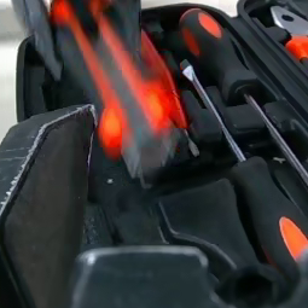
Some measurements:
* **spatial distance the screwdrivers at (236, 78) to point (12, 283):** 22.2cm
* **the screwdrivers at (236, 78) range from camera:** 26.9cm
* **point (193, 59) / point (277, 33) distance:** 6.4cm
* **point (67, 51) or point (277, 33) nearer camera:** Point (67, 51)
